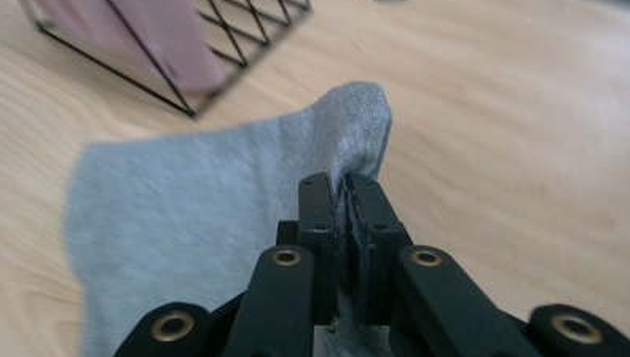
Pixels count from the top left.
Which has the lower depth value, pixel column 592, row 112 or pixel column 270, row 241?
pixel column 270, row 241
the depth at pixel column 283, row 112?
approx. 25.9 cm
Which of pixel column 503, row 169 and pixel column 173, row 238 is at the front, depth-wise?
pixel column 173, row 238
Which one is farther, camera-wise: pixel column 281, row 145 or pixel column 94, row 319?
pixel column 281, row 145
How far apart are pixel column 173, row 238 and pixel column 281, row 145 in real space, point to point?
approx. 9.0 cm
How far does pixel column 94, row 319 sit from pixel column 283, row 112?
approx. 17.4 cm
